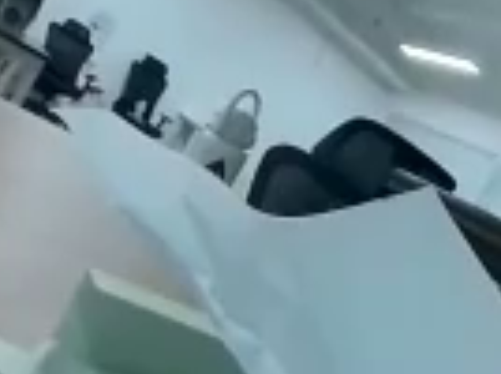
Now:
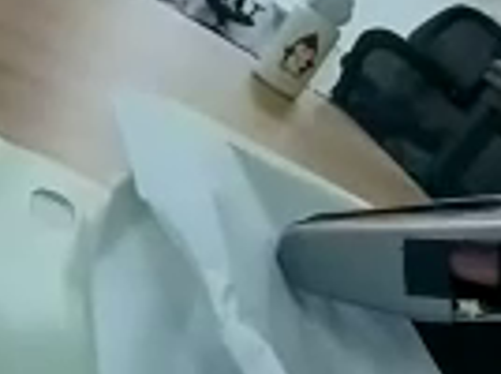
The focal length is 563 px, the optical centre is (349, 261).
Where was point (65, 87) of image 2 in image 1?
out of view
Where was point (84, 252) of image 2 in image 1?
out of view
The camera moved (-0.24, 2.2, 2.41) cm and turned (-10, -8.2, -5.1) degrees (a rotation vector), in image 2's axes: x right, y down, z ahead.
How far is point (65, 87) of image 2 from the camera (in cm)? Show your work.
Match in image 1: out of view, so can't triangulate
Depth by eye ≈ 34.2 cm
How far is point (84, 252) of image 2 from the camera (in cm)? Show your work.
Match in image 1: out of view, so can't triangulate
Depth by eye ≈ 21.1 cm
